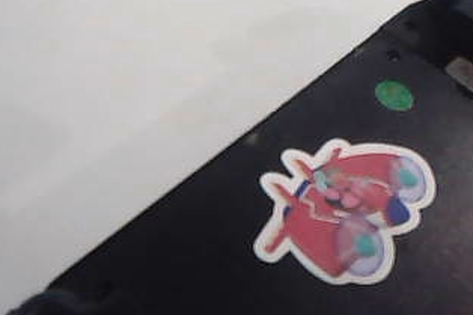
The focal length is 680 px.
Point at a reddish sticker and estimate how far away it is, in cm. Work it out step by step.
Location: (348, 198)
Opposite edges: (273, 204), (418, 220)
Apparent size = sqrt((418 - 273)^2 + (220 - 204)^2) = 146 px
Real size ≈ 3.5 cm
Depth = focal length * real size / apparent size = 680 * 3.5 / 146 = 16.3 cm
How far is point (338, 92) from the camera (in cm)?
17.6
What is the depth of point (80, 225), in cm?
16.6
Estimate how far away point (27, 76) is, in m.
0.186
